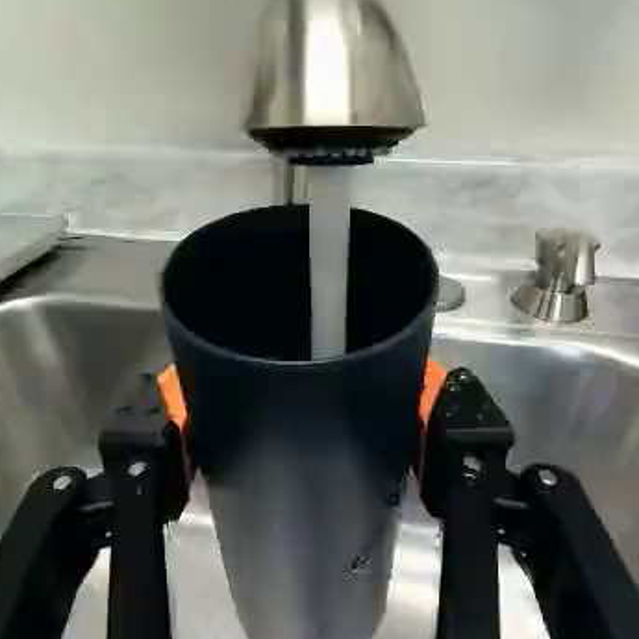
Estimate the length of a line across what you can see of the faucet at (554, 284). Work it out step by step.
True size ~ 6.7 cm
Edges: (546, 321), (566, 231)
Apparent size = sqrt((566 - 546)**2 + (321 - 231)**2) = 92 px
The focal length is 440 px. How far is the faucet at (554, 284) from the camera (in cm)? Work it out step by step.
Distance from the camera = focal length * true size / apparent size = 440 * 6.7 / 92 = 32.0 cm
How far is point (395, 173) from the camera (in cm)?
40.2
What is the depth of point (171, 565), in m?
0.372
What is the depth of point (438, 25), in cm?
36.6
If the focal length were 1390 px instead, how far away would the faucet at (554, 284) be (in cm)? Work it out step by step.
Distance from the camera = focal length * true size / apparent size = 1390 * 6.7 / 92 = 101.2 cm
